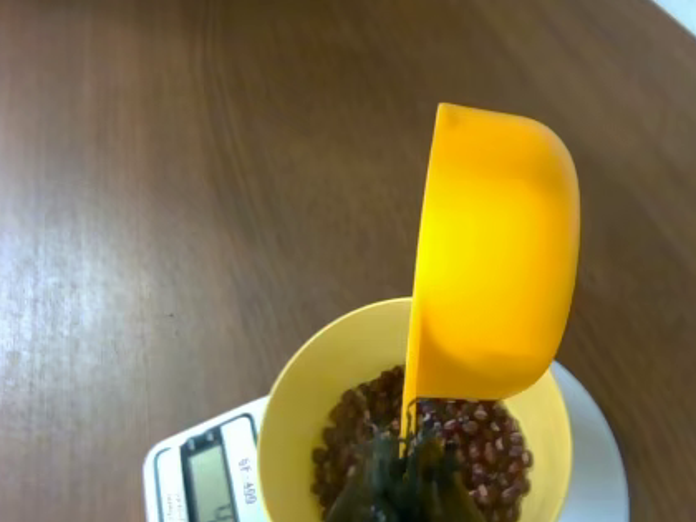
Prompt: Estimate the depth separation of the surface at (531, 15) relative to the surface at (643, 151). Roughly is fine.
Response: Just about 119 mm.

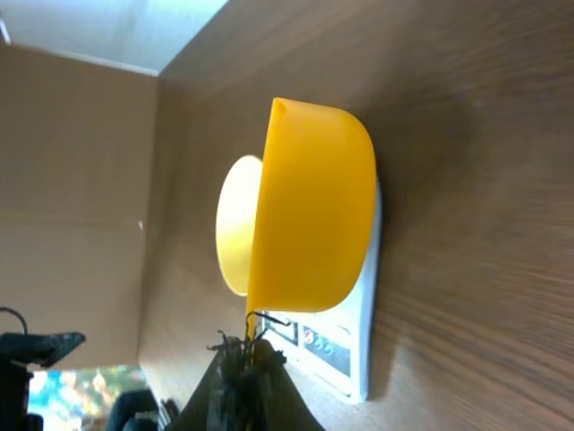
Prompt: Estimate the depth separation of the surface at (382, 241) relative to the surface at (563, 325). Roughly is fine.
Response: Just about 106 mm.

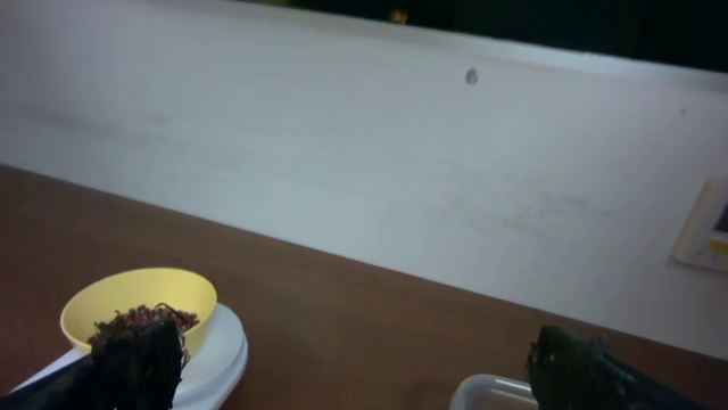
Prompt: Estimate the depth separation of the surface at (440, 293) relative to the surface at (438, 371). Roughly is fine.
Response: Just about 171 mm.

